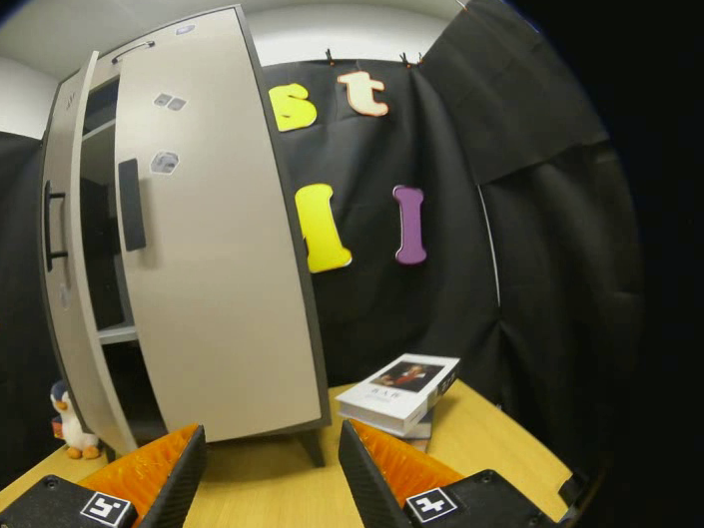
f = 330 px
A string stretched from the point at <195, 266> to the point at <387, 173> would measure 0.874 meters.
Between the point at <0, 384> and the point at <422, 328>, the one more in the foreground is the point at <0, 384>.
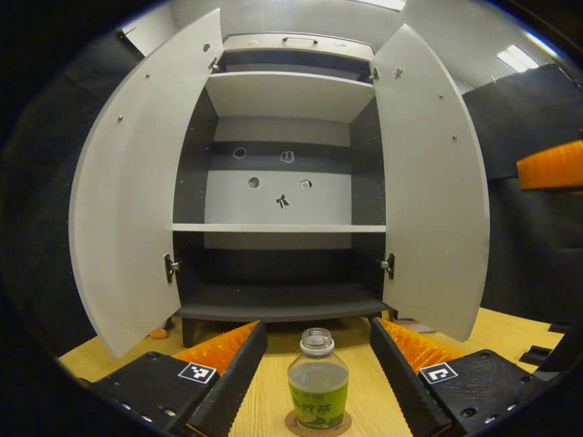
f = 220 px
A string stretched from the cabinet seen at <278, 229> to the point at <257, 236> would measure 0.265 meters.
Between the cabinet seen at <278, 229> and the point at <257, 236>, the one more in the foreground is the cabinet seen at <278, 229>.
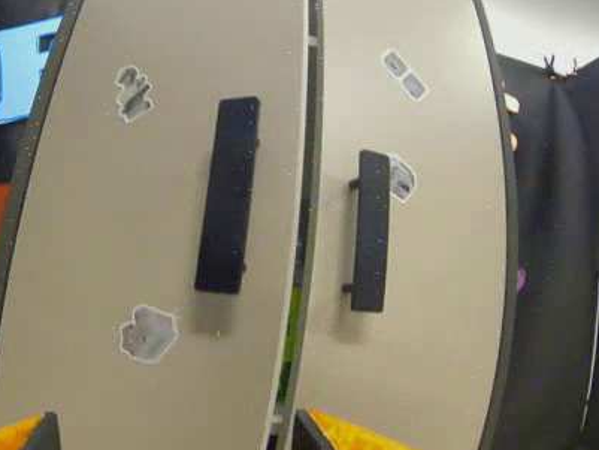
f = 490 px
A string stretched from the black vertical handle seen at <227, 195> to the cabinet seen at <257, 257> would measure 0.053 meters.
